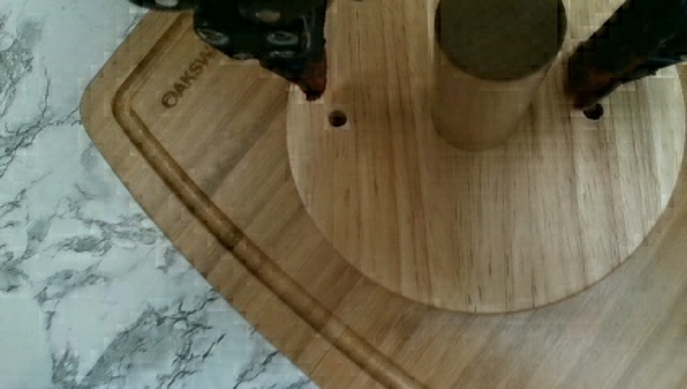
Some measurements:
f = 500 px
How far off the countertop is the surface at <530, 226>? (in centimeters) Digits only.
4.0
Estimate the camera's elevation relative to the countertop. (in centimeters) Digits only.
22.0
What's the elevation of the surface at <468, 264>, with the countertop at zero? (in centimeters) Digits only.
4.0
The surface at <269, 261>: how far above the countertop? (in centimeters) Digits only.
1.8
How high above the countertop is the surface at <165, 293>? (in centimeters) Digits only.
0.0
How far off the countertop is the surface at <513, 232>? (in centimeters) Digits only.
4.0
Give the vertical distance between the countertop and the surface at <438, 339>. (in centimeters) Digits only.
1.7
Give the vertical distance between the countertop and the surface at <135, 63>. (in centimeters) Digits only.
1.9
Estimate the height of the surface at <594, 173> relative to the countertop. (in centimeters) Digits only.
4.0
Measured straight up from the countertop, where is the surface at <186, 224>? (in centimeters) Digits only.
1.8
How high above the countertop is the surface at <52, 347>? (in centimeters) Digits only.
0.0
